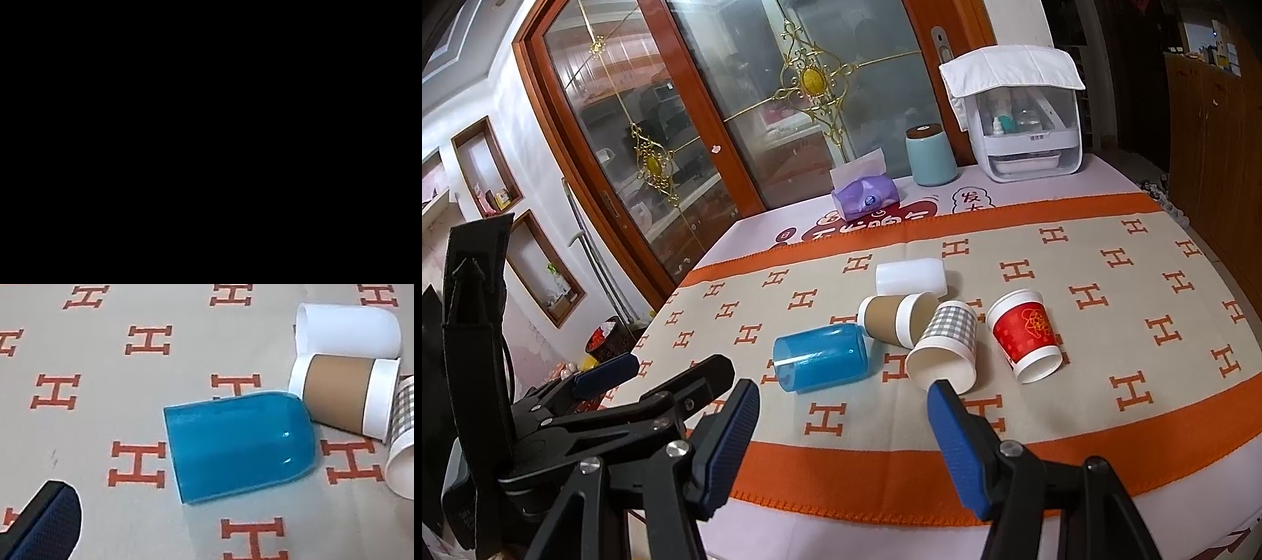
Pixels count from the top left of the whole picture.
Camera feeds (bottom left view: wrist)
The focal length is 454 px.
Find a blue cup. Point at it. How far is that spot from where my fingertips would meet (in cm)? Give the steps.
Where the fingertips would meet: at (263, 477), depth ≈ 13.1 cm
Blue cup: at (242, 446), depth ≈ 30.8 cm
Forward = object depth - fingertip depth = 30.8 - 13.1 = 17.7 cm
Right of the fingertips ≈ -1.5 cm
Down from the fingertips ≈ 2.6 cm
Distance = √(forward² + right² + down²) = √(17.7² + (-1.5)² + 2.6²) = 18.0 cm
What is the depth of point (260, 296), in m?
0.508
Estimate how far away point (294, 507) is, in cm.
32.3
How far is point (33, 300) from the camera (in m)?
0.490
